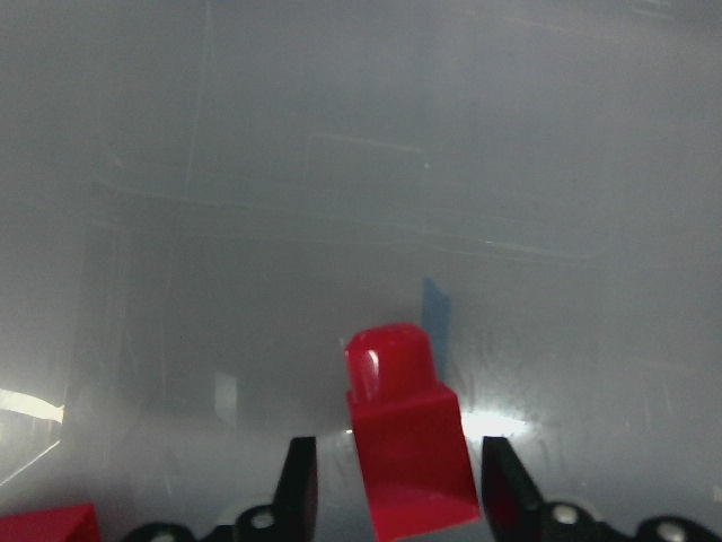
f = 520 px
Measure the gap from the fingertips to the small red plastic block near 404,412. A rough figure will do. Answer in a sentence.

The straight-line distance between the gripper tips and the small red plastic block near 404,412 is 2 cm.

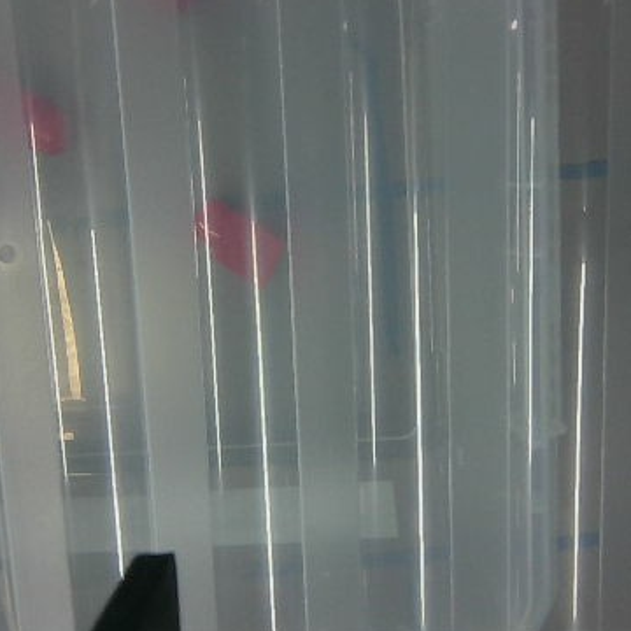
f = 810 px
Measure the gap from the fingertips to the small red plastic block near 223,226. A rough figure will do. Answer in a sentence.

The straight-line distance between the gripper tips and the small red plastic block near 223,226 is 19 cm.

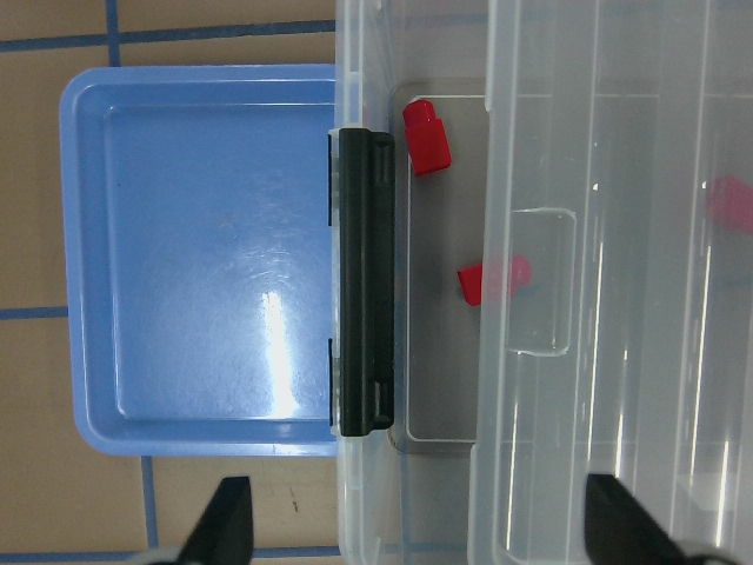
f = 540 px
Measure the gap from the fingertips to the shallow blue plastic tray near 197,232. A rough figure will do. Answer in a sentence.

The straight-line distance between the gripper tips and the shallow blue plastic tray near 197,232 is 38 cm.

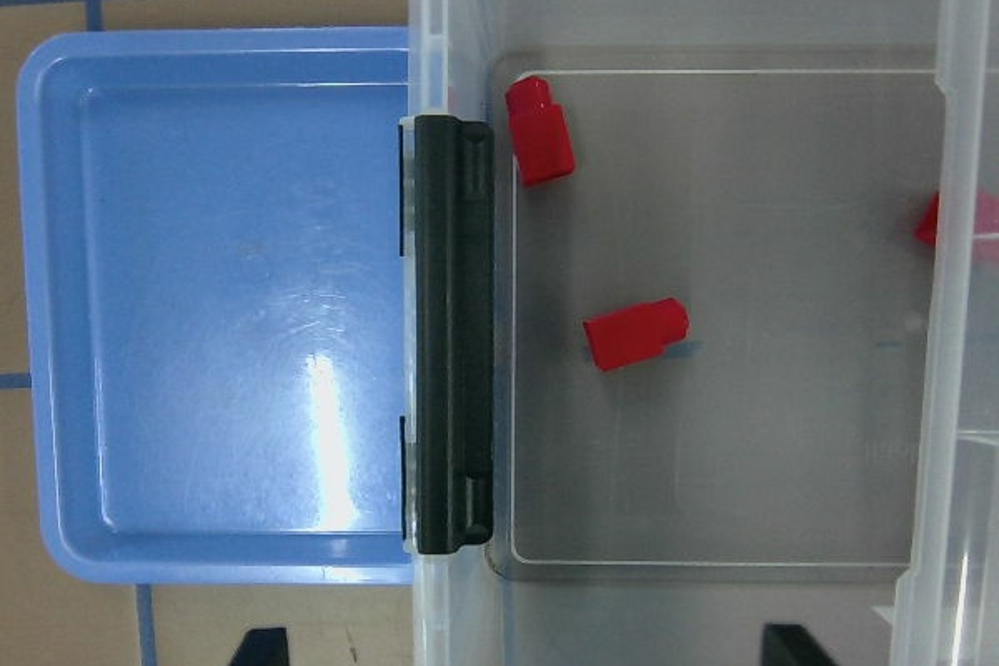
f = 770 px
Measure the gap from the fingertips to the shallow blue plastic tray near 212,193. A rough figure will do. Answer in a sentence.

The straight-line distance between the gripper tips and the shallow blue plastic tray near 212,193 is 40 cm.

